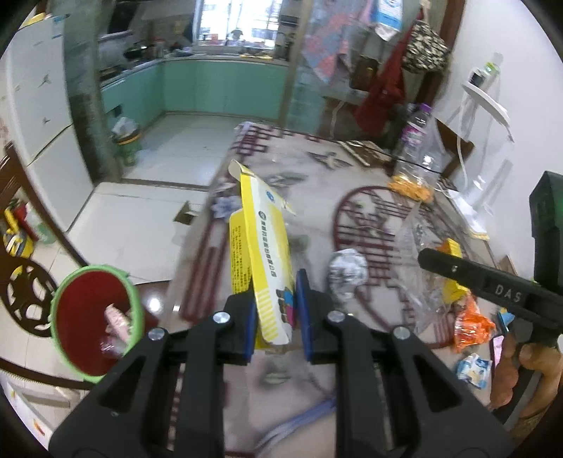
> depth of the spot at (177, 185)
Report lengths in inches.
57.2
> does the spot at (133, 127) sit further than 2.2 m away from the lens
nope
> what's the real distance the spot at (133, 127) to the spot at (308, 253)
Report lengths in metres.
1.851
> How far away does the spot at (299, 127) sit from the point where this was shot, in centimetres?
116.2
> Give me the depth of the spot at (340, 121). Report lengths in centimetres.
106.2
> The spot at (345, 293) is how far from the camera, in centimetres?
30.6
